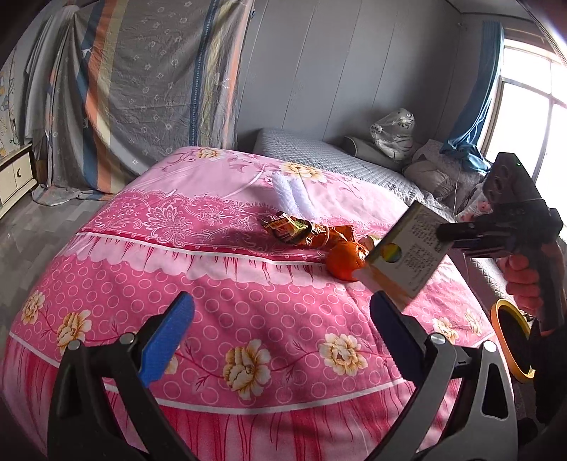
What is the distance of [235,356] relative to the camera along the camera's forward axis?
159mm

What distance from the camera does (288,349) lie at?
6.87 inches

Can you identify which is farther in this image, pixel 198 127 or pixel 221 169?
pixel 198 127

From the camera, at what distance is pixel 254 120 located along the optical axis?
1.704 meters

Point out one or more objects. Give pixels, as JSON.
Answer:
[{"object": "white cabinet", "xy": [14, 174]}, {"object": "grey mattress", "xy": [337, 156]}]

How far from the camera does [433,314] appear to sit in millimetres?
242

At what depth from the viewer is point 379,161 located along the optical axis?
1735mm

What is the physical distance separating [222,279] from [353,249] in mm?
168

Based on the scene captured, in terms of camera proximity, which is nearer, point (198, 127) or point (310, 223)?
point (310, 223)

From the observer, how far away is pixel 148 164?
123.5cm

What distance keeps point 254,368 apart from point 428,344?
14.1 cm

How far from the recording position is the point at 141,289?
0.181 metres

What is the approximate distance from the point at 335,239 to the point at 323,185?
24.8 centimetres

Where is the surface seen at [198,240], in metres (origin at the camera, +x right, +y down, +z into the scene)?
(-0.111, 0.013, 0.270)

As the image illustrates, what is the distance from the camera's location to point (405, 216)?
0.685 ft

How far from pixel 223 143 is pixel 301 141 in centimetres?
61.4

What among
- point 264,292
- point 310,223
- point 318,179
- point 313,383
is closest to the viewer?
point 313,383

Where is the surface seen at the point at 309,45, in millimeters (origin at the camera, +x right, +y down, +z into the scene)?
(223, -1570, 1342)
